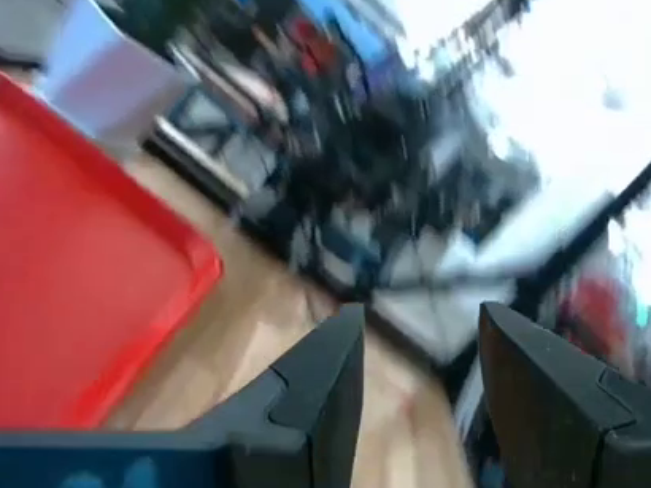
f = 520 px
Question: Should the end effector go left or right so it's aligned with the red tray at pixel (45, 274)?
1: left 2: right
Answer: 1

Question: find the forward offset of the red tray from the fingertips along the gripper's pointing direction
1: 13 cm 2: 6 cm 3: 25 cm
Answer: 3

